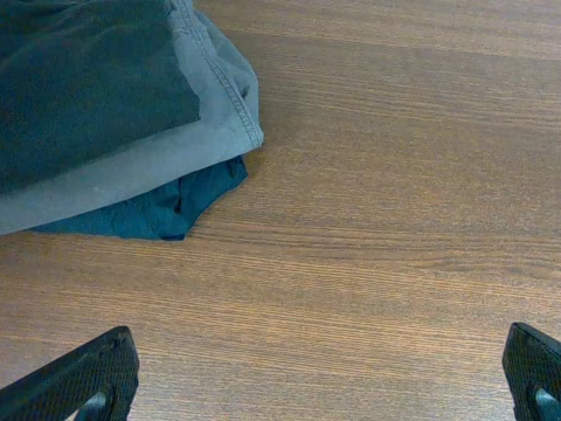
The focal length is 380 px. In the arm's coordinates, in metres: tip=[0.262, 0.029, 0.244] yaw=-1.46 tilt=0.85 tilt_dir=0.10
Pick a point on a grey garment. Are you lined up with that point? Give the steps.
Grey garment: at (103, 87)
Going straight down, the gripper lands at: (317, 362)
Error right in the image ≈ -0.172 m
Error up in the image ≈ 0.198 m
Image right, in the arm's axes = (cos(yaw), sin(yaw)) = (cos(-1.46), sin(-1.46)) = (0.111, -0.994)
Image up, in the arm's axes = (-sin(yaw), cos(yaw)) = (0.994, 0.111)
Move = error right × image right + error up × image up = -0.172 × (0.111, -0.994) + 0.198 × (0.994, 0.111) = (0.178, 0.193) m
Target = tip + move = (0.262, 0.029) + (0.178, 0.193) = (0.440, 0.222) m
Distance to move = √(0.178² + 0.193²) = 0.263 m
Lined up (within 0.02 m)? 0.263 ≥ 0.02, so no
